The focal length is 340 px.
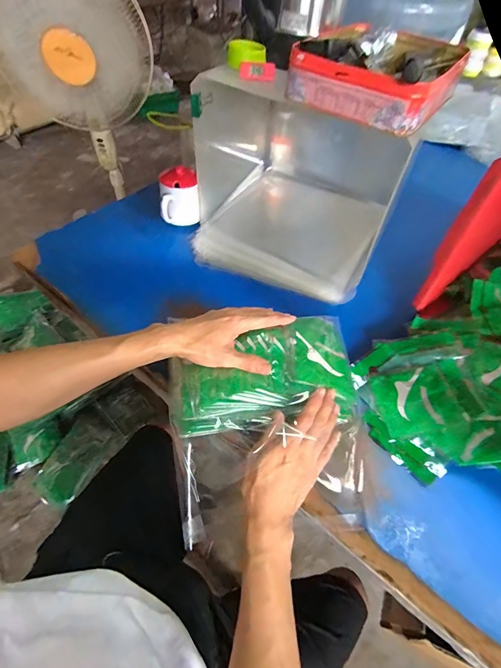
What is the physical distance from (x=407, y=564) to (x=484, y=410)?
0.756 ft

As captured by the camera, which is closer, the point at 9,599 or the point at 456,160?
the point at 9,599

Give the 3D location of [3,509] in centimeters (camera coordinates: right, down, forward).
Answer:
(-77.1, 54.9, 107.4)

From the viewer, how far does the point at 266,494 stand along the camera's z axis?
15.33 inches

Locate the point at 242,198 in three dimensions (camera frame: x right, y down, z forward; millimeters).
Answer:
(-19, -326, 838)

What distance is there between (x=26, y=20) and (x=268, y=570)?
1.318 m

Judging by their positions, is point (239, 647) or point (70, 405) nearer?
point (239, 647)

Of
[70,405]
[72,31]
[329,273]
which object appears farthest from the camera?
[70,405]

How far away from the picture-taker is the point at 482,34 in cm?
96.3

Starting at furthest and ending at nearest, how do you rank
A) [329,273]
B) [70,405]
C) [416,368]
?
1. [70,405]
2. [329,273]
3. [416,368]

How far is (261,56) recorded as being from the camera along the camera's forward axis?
550mm

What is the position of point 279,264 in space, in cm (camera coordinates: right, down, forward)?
(6.0, -14.3, 71.3)

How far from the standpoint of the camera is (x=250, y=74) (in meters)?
0.539

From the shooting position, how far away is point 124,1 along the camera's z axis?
3.161 ft

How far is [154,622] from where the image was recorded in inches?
16.30

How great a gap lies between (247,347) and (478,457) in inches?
13.27

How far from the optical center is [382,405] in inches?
20.22

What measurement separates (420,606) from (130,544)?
0.425m

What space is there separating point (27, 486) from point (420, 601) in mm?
1169

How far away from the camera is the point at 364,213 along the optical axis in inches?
30.67

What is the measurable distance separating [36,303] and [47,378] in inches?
49.40

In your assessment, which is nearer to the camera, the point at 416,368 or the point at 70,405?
the point at 416,368

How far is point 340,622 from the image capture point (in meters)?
0.585
